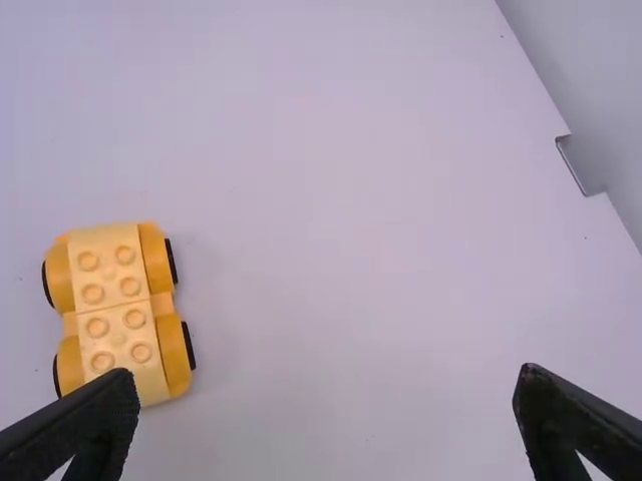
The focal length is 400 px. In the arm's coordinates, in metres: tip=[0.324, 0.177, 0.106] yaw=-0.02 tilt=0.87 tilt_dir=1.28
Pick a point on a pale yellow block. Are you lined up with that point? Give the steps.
Pale yellow block: at (118, 336)
Where the gripper would land if lowered vertically: (247, 396)
Error right in the image: about -0.066 m
Error up in the image: about 0.025 m
Image right, in the arm's axes = (cos(yaw), sin(yaw)) = (cos(-0.02), sin(-0.02)) = (1.000, -0.020)
Image up, in the arm's axes = (-sin(yaw), cos(yaw)) = (0.020, 1.000)
Move = error right * image right + error up * image up = -0.066 * (1.000, -0.020) + 0.025 * (0.020, 1.000) = (-0.066, 0.026) m
Target = tip + move = (0.324, 0.177) + (-0.066, 0.026) = (0.258, 0.203) m
Distance to move = sqrt((-0.066)^2 + 0.026^2) = 0.071 m
Lined up (within 0.02 m)? 0.071 >= 0.02, so no
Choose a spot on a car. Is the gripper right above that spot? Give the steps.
Car: at (110, 278)
Where the gripper would land if lowered vertically: (247, 396)
Error right in the image: about -0.073 m
Error up in the image: about 0.052 m
Image right, in the arm's axes = (cos(yaw), sin(yaw)) = (cos(-0.02), sin(-0.02)) = (1.000, -0.020)
Image up, in the arm's axes = (-sin(yaw), cos(yaw)) = (0.020, 1.000)
Move = error right * image right + error up * image up = -0.073 * (1.000, -0.020) + 0.052 * (0.020, 1.000) = (-0.072, 0.053) m
Target = tip + move = (0.324, 0.177) + (-0.072, 0.053) = (0.252, 0.230) m
Distance to move = sqrt((-0.072)^2 + 0.053^2) = 0.089 m
Lined up (within 0.02 m)? 0.089 >= 0.02, so no
